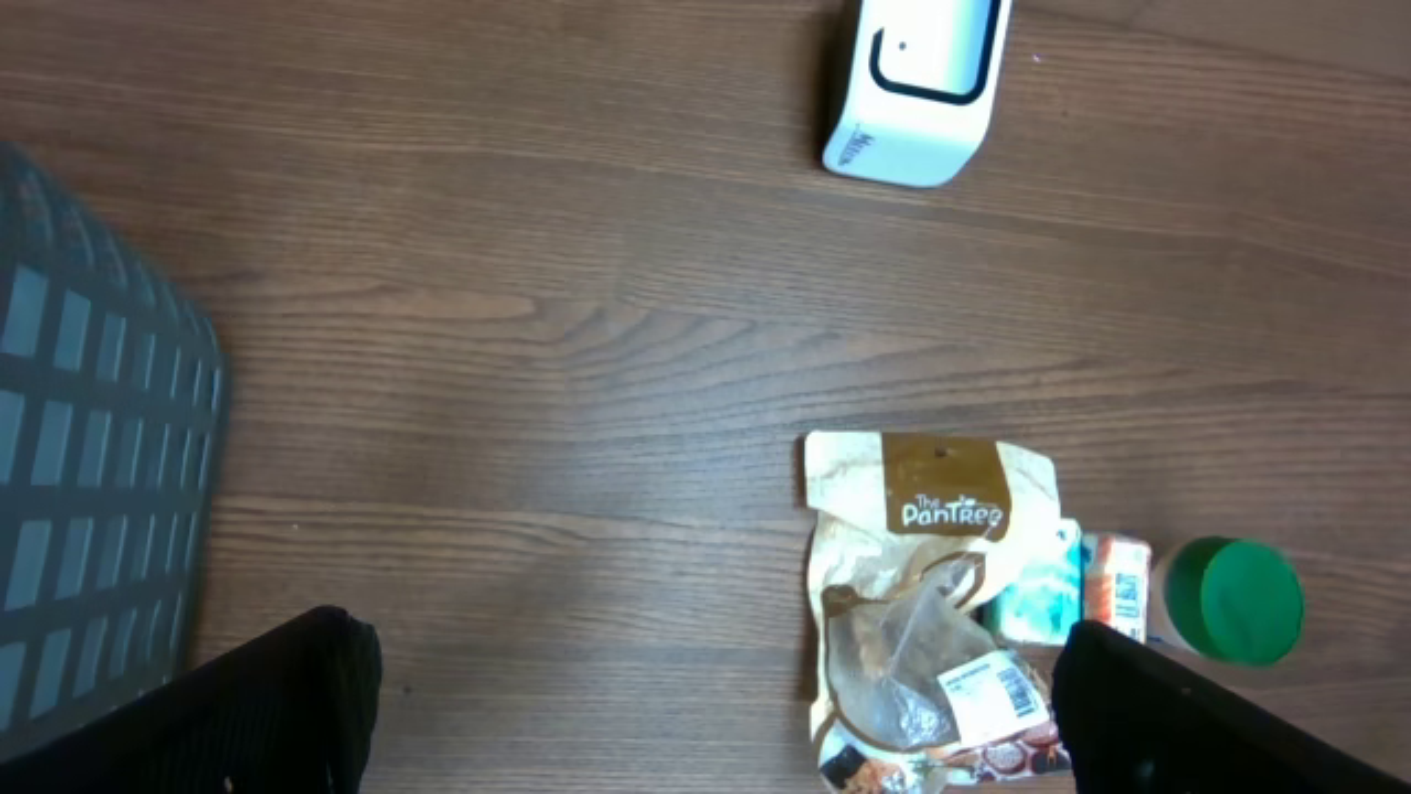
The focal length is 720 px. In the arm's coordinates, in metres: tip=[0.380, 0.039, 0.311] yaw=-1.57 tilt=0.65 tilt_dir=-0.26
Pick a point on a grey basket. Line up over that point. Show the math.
Grey basket: at (115, 376)
Going straight down, the gripper lands at: (594, 552)
Gap right in the image ≈ -0.179 m
Gap up in the image ≈ 0.066 m
Image right, in the arm's axes = (cos(yaw), sin(yaw)) = (cos(-1.57), sin(-1.57)) = (0.001, -1.000)
Image up, in the arm's axes = (-sin(yaw), cos(yaw)) = (1.000, 0.001)
Move = gap right × image right + gap up × image up = -0.179 × (0.001, -1.000) + 0.066 × (1.000, 0.001) = (0.066, 0.179) m
Goal = tip + move = (0.380, 0.039) + (0.066, 0.179) = (0.446, 0.218) m
Length of the move = √(0.066² + 0.179²) = 0.191 m
Lined up before moving (within 0.02 m)? 0.191 ≥ 0.02, so no
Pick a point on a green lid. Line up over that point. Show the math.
Green lid: at (1231, 581)
Going straight down, the gripper lands at: (594, 552)
Gap right in the image ≈ 0.334 m
Gap up in the image ≈ -0.011 m
Image right, in the arm's axes = (cos(yaw), sin(yaw)) = (cos(-1.57), sin(-1.57)) = (0.001, -1.000)
Image up, in the arm's axes = (-sin(yaw), cos(yaw)) = (1.000, 0.001)
Move = gap right × image right + gap up × image up = 0.334 × (0.001, -1.000) + (-0.011) × (1.000, 0.001) = (-0.011, -0.334) m
Goal = tip + move = (0.380, 0.039) + (-0.011, -0.334) = (0.369, -0.295) m
Length of the move = √((-0.011)² + (-0.334)²) = 0.334 m
Lined up before moving (within 0.02 m)? 0.334 ≥ 0.02, so no
